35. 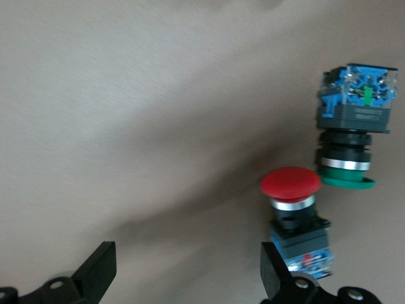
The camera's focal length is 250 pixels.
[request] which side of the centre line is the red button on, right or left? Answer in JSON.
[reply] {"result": "right"}
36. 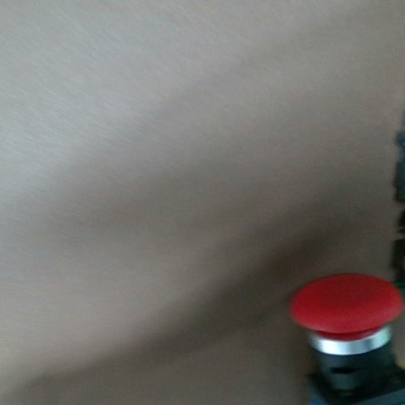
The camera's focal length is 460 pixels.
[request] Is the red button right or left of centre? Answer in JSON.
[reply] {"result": "right"}
